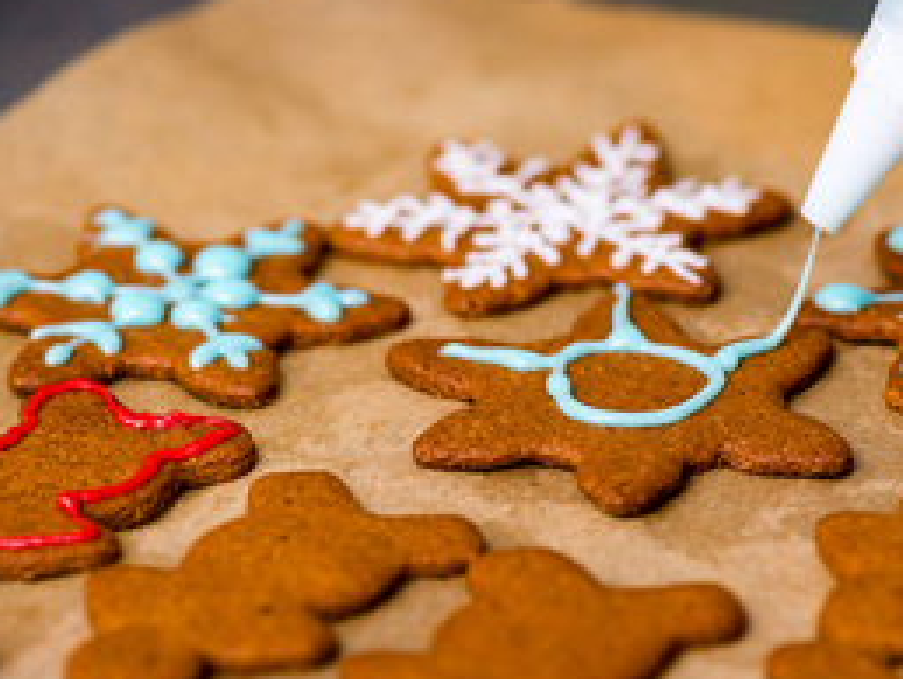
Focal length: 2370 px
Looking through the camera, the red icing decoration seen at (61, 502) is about 0.341 meters away.
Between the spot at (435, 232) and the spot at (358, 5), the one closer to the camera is the spot at (435, 232).
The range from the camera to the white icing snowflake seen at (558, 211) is 0.407 meters.
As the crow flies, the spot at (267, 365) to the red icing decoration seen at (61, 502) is 0.044 meters.
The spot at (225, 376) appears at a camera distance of 0.366 meters.
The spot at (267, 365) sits 0.370 meters from the camera.
